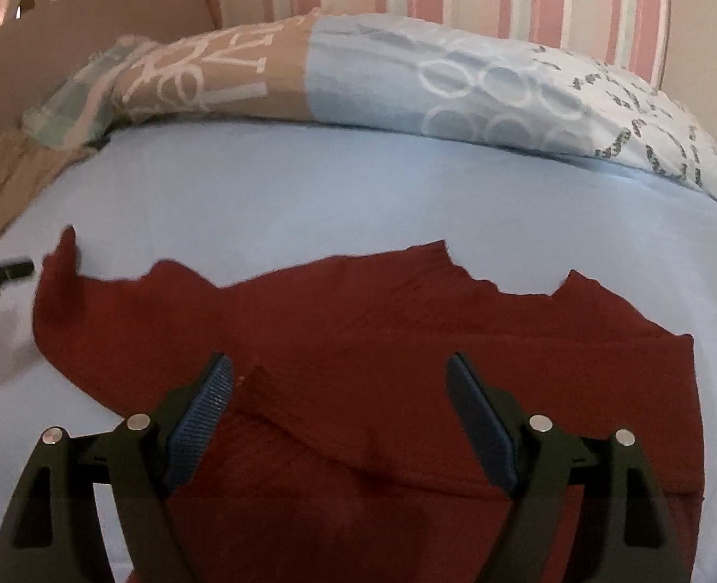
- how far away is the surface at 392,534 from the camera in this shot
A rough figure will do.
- around 14 centimeters
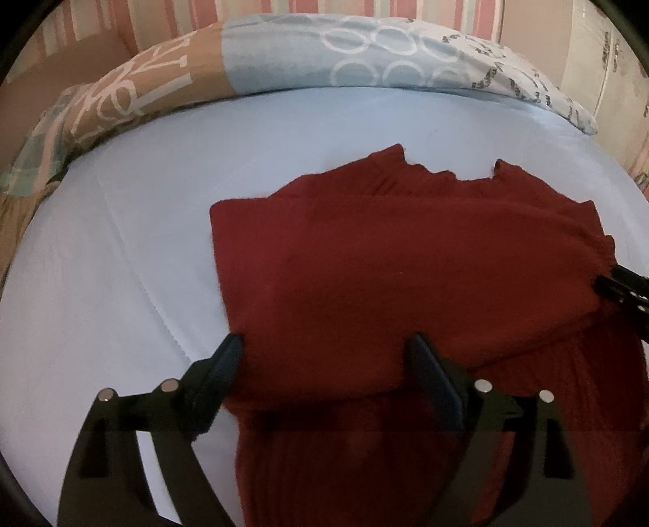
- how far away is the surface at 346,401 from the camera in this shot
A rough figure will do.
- around 11 centimeters
